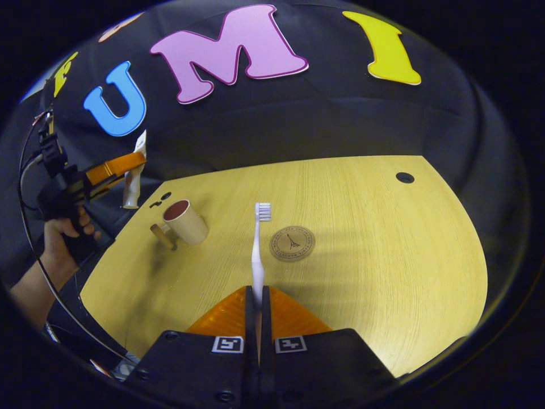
d(the cup at <185, 223>, the round coaster at <292, 243>) (cm)	22.7
estimated depth of the round coaster at <292, 243> (cm)	34.2
the cup at <185, 223> depth (cm)	35.9
more distant: the surface at <117, 212> or the surface at <235, 144>	surface at <117, 212>
the surface at <146, 254> distance from lens (cm)	40.5
the surface at <150, 186> distance from lens (cm)	74.4
